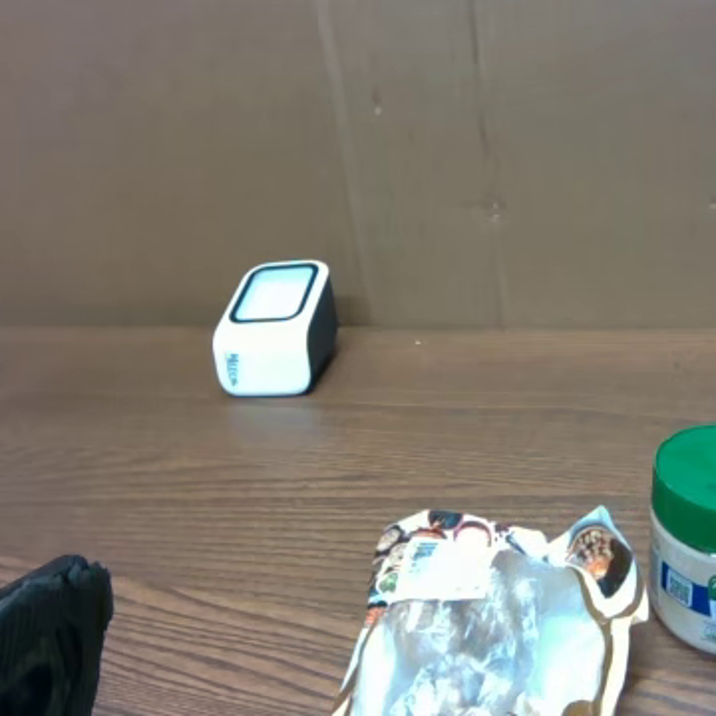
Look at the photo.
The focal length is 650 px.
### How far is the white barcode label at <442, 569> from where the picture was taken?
12.1 in

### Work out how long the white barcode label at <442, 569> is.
1.8 in

